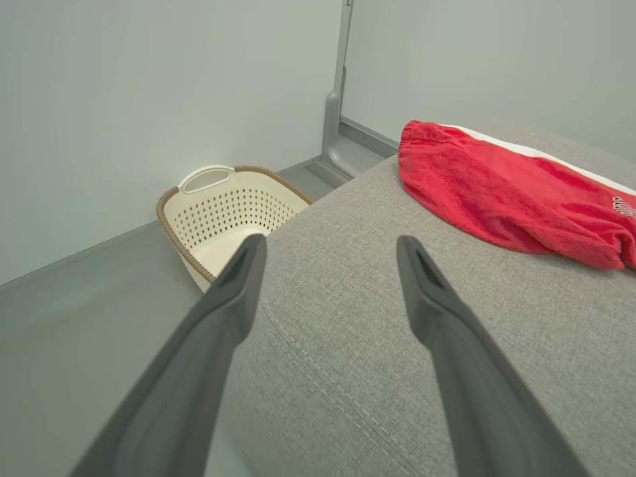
The basket at 228,205 has a depth from the camera of 686mm.
Pixel 106,110 has a depth from the camera of 451mm.
Pixel 525,243 has a depth from the camera of 240mm.
Pixel 358,191 has a depth from the camera of 319mm.
Pixel 604,224 has a depth from the camera of 226mm.
Pixel 200,230 has a depth from the camera of 667mm.
